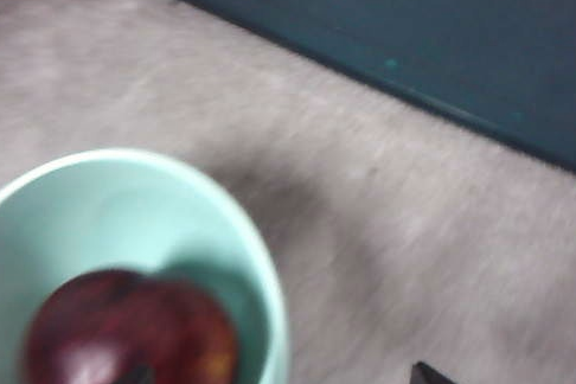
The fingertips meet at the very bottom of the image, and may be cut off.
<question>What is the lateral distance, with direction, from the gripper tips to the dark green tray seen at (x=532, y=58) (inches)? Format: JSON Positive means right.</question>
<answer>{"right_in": 3.4}</answer>
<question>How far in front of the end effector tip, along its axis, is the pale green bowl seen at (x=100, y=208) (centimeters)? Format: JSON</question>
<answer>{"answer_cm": 7.1}</answer>
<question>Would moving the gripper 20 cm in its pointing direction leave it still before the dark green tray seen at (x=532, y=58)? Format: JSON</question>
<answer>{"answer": false}</answer>
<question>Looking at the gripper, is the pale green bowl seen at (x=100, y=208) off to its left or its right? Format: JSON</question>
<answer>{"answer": "left"}</answer>
